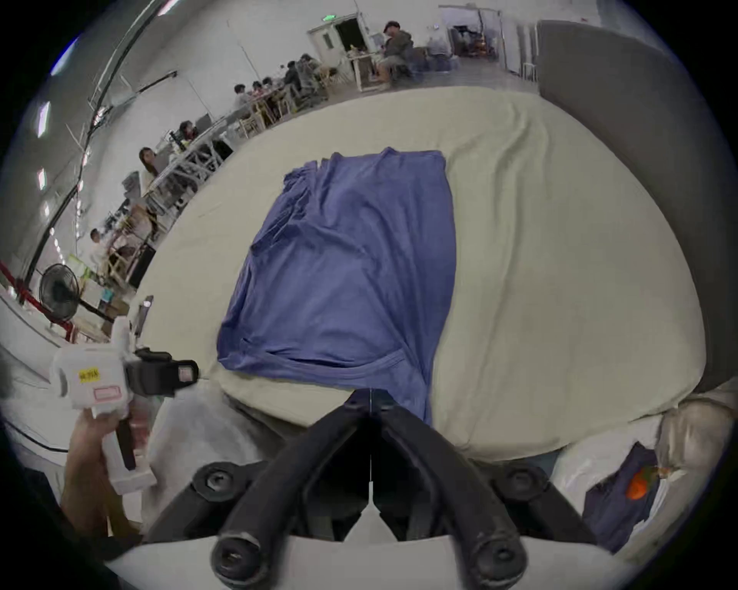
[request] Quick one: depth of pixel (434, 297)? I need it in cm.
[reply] roughly 27.4 centimeters
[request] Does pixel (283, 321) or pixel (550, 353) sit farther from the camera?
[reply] pixel (283, 321)
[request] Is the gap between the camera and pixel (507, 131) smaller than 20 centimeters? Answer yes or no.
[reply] no
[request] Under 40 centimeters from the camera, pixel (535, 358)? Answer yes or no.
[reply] yes
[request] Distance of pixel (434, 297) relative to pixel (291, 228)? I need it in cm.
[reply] roughly 29.4 centimeters
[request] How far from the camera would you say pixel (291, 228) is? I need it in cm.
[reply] roughly 39.3 centimeters
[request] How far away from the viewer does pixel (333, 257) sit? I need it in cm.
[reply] roughly 34.5 centimeters
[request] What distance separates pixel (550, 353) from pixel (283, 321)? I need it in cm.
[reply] roughly 36.9 centimeters
